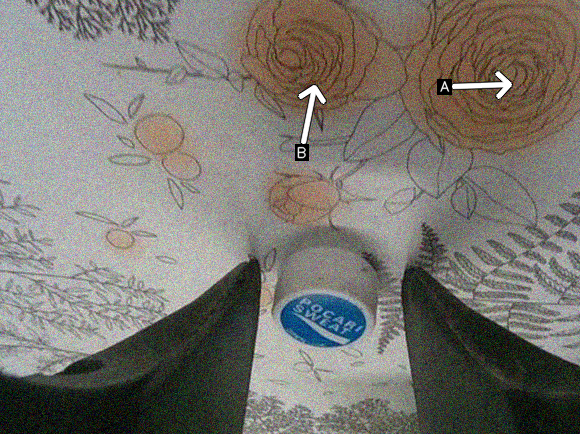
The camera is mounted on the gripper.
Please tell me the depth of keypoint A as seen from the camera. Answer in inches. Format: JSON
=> {"result_in": 4}
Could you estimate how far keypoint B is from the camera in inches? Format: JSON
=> {"result_in": 4}
